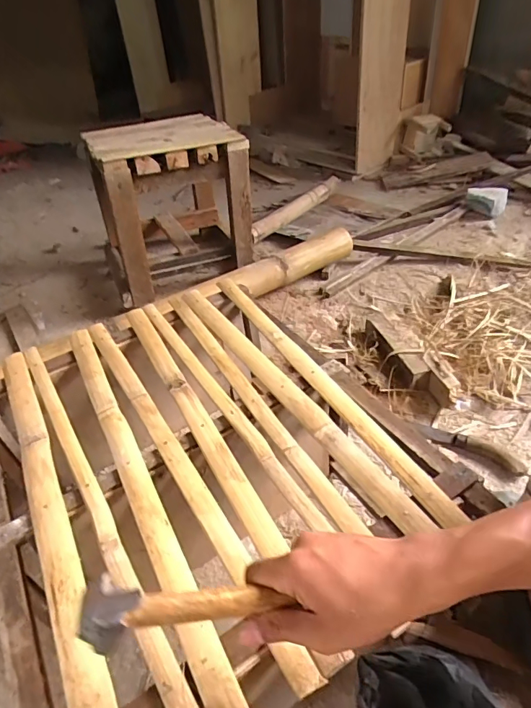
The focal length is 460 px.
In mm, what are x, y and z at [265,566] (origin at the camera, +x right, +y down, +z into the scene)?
(0, 153, 328)

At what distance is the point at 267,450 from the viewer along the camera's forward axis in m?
0.599

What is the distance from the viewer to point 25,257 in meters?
1.656

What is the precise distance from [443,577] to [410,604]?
0.092 feet

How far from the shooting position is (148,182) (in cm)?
112.4

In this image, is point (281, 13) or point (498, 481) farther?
point (281, 13)

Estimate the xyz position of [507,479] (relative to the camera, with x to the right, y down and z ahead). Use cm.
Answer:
(45.0, 23.4, 84.8)

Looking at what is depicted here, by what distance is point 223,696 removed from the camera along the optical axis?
1.322ft

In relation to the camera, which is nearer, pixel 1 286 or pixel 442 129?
pixel 1 286

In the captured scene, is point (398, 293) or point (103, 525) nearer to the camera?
point (103, 525)

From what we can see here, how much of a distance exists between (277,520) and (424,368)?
0.610 metres

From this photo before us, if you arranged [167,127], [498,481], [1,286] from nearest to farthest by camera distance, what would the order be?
[498,481] → [167,127] → [1,286]

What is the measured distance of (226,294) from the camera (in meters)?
0.907

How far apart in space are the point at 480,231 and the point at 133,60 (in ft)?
6.688

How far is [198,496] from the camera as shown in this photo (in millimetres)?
559

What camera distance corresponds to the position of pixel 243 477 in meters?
0.575

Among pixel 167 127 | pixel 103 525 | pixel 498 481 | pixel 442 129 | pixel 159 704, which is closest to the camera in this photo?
pixel 159 704

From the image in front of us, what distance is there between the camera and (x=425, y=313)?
122.3cm

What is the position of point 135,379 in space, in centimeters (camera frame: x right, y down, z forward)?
(-21.0, 4.1, 73.4)

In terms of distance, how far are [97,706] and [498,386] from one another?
92.4 cm

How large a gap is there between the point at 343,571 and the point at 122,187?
1035 millimetres

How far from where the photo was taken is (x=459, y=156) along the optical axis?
188.9cm

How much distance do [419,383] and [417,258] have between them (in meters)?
0.534
